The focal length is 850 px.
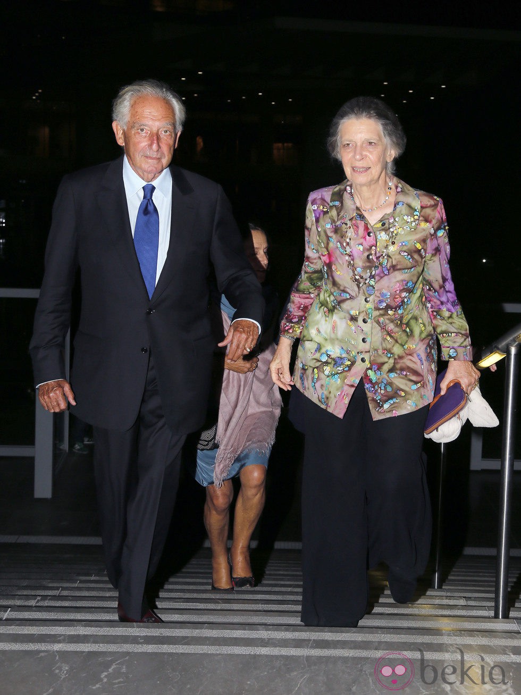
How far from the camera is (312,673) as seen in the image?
1953 mm

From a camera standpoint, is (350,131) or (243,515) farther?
(243,515)

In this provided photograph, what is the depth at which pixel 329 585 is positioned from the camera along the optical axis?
256cm

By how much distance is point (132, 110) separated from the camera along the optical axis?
255cm

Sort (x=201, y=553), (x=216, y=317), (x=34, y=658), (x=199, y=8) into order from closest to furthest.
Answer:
1. (x=34, y=658)
2. (x=216, y=317)
3. (x=201, y=553)
4. (x=199, y=8)

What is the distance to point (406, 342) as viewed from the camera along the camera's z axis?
8.14 ft

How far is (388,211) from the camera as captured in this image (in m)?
2.46

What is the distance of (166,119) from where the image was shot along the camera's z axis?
2.54m

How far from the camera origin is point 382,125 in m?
2.43

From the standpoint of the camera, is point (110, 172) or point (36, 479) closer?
point (110, 172)

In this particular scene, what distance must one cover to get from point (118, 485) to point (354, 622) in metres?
0.83

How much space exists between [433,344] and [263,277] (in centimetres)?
96

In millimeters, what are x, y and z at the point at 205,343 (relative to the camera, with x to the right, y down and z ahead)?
(-173, -12, 2674)

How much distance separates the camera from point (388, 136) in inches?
96.4

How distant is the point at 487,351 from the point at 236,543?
1287 mm

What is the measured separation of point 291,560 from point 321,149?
14.3 m

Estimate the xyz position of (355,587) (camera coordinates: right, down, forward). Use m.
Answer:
(0.29, 0.72, 2.57)

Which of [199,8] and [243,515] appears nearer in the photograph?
[243,515]

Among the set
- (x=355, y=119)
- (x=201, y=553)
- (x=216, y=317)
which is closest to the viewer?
(x=355, y=119)

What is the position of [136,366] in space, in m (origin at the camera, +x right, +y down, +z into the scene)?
(-0.37, 0.06, 2.54)

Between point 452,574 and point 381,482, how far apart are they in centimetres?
163

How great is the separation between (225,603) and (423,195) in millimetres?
1491

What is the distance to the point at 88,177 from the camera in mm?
2561
